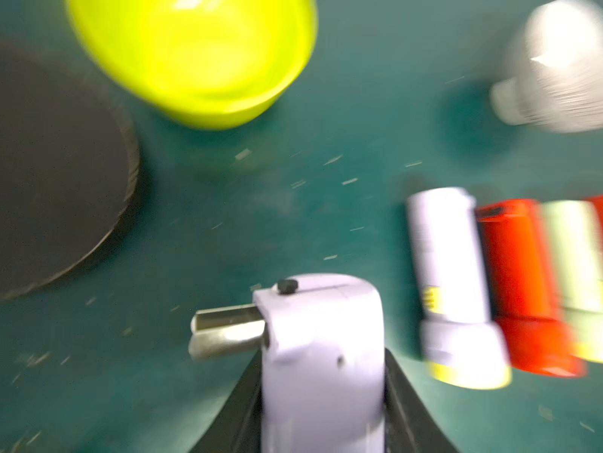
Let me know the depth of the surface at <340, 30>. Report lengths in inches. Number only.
8.4
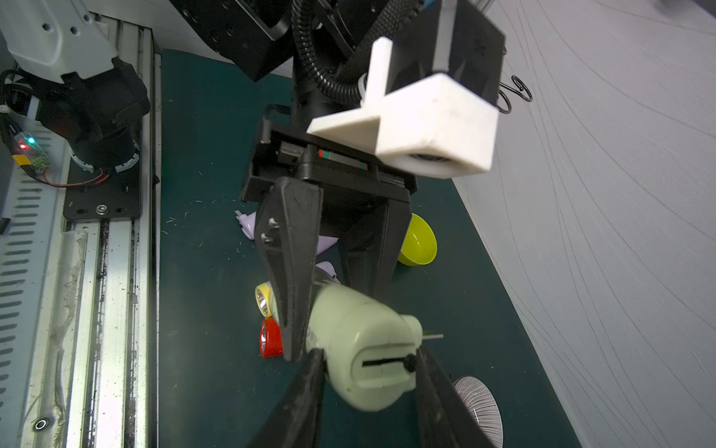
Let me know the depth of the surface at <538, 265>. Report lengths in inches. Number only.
24.8
